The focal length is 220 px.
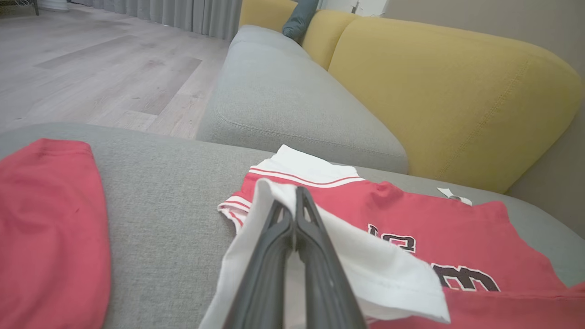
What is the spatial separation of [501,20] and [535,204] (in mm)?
672

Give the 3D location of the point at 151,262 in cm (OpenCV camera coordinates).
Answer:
(-10.2, 6.4, 15.9)

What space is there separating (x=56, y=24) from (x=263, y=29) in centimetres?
170.2

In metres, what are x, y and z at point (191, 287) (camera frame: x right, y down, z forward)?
(-0.070, 0.079, 0.153)

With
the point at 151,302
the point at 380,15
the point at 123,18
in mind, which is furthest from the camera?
the point at 123,18

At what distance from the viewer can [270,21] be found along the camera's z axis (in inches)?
88.88

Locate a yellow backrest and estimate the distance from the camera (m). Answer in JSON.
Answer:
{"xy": [456, 92], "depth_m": 0.562}

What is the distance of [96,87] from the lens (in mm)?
1076

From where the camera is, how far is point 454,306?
0.184 metres

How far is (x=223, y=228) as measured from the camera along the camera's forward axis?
7.82 inches

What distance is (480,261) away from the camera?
0.250 m

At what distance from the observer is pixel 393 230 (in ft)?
0.829

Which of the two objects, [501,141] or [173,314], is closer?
[173,314]

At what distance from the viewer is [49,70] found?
1084 millimetres

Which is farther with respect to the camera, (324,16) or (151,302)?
(324,16)

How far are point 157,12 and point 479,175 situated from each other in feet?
12.313

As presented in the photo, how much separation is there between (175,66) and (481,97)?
1.868 meters

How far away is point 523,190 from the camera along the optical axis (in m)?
0.640
